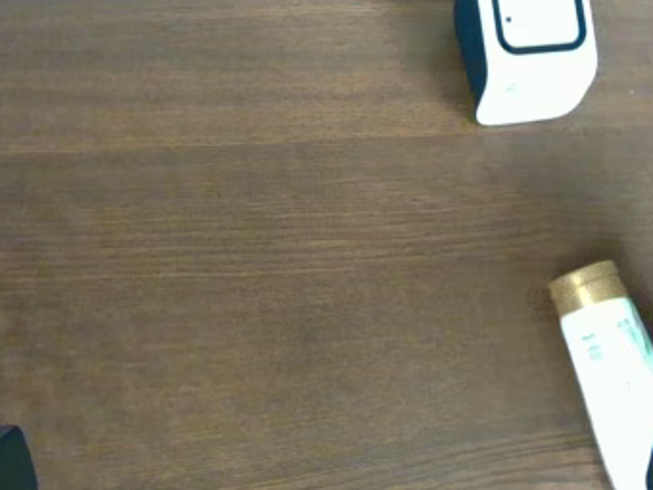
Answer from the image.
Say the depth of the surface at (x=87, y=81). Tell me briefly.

Looks like 48 centimeters.

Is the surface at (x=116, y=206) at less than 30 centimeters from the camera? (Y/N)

N

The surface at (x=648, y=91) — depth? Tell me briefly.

Maybe 53 centimeters.

